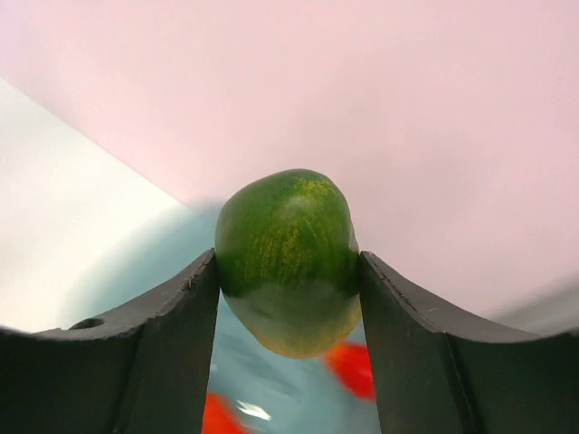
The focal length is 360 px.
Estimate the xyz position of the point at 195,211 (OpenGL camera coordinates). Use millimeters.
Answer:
(-140, 12, -507)

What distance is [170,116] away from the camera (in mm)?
414

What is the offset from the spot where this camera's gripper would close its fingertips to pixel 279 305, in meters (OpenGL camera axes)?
(-0.004, -0.014, 0.023)

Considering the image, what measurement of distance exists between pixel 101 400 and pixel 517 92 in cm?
28.6

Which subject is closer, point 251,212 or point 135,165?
point 251,212

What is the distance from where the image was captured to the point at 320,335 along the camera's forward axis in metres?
0.138

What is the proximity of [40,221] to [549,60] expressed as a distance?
0.529 metres

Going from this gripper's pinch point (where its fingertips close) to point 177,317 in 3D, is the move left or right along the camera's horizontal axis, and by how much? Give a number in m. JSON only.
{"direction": "left", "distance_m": 0.029}

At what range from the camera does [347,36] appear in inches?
10.56

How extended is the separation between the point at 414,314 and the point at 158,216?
46.1 centimetres

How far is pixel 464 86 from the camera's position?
25.4cm

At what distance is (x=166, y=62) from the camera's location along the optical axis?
0.365m

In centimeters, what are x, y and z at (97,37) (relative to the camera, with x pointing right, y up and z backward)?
(-21.7, 20.1, -38.6)

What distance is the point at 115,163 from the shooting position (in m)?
0.518

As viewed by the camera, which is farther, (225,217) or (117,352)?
(225,217)

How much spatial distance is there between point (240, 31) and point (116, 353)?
30.8 cm

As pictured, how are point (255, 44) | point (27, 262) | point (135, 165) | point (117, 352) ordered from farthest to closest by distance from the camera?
point (135, 165) → point (27, 262) → point (255, 44) → point (117, 352)

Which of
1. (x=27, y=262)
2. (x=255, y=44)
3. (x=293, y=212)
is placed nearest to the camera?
(x=293, y=212)

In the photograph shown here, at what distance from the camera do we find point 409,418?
0.086m

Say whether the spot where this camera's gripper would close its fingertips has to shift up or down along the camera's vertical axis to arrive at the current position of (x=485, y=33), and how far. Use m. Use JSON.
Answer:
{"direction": "up", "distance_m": 0.138}

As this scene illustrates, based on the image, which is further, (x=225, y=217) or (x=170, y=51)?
(x=170, y=51)

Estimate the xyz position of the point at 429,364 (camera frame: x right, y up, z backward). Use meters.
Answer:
(0.028, -0.030, -0.073)

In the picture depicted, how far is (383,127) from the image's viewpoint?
30.4 cm

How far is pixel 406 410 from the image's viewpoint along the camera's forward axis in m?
0.088

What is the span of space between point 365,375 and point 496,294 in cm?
17.9

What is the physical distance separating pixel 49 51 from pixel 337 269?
1.647 ft

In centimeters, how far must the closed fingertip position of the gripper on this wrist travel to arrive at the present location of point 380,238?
25.9
